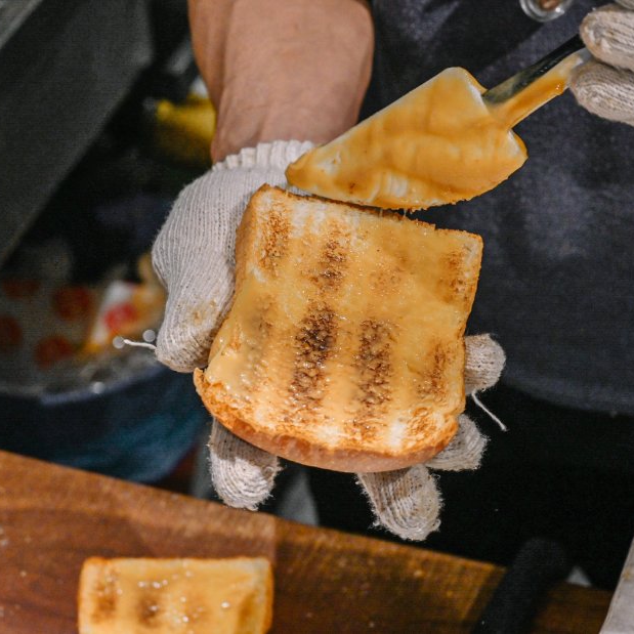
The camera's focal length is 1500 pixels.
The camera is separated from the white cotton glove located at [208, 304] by 62.5cm.
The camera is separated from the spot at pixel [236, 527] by 74.0cm.
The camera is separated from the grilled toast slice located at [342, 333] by 62.8cm.
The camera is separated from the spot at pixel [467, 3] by 68.6cm.
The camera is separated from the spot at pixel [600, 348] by 74.2cm.
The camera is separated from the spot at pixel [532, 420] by 77.6cm.
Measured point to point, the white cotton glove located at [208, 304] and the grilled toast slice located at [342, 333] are 5.7cm apart.
